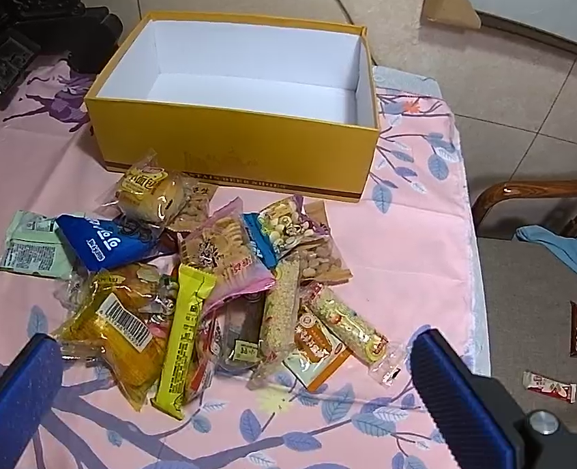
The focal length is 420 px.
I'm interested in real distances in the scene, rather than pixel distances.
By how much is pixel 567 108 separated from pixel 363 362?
0.693m

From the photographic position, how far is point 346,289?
445mm

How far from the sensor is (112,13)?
0.622 meters

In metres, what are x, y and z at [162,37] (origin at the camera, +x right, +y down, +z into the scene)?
(-0.188, -0.303, 0.573)

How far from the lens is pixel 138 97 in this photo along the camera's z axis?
1.837ft

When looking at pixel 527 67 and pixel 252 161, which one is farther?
pixel 527 67

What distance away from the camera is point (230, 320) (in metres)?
0.395

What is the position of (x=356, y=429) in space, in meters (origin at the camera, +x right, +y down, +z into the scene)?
(0.067, 0.183, 0.361)

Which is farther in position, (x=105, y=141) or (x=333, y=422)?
(x=105, y=141)

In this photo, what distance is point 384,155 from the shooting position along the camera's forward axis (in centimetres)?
56.2

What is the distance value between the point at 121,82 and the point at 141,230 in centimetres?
22.4

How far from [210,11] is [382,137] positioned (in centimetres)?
35.2

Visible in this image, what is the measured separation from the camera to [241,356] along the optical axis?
372 millimetres

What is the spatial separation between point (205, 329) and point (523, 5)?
64.8 cm

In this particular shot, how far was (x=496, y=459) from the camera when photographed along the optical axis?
0.068 metres

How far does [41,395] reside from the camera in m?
0.092

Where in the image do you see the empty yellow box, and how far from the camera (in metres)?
(243, 150), 0.452 metres

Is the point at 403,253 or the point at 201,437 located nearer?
the point at 201,437

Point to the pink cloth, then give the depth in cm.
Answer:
[257,459], 33.9 cm
